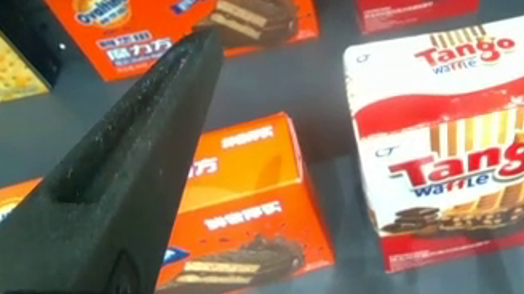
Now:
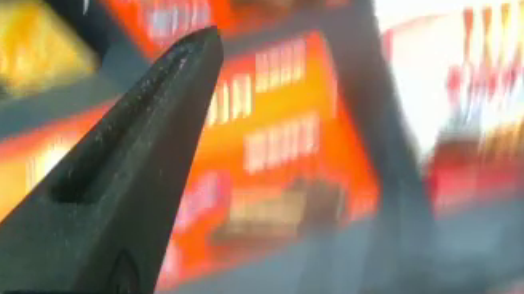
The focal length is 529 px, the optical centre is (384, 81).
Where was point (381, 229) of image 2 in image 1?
[333, 287]
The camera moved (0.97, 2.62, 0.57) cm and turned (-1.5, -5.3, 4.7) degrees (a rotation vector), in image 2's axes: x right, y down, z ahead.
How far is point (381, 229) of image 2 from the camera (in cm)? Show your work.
Same point in image 1: (333, 287)
Lens distortion: small
Without the rotation = (333, 287) rotated by (1.5, 5.3, -4.7) degrees = (399, 272)
Disparity in y = 272 − 229 = 43 px
Pixels from centre = 272 − 81 = 191 px
Depth = (focal length × move down − pixels from centre × move ahead) ÷ disparity = (529 × 2.62 − 191 × 0.57) ÷ 43 = (1385.98 − 108.87) ÷ 43 = 1277.11 ÷ 43 = 29.7 cm
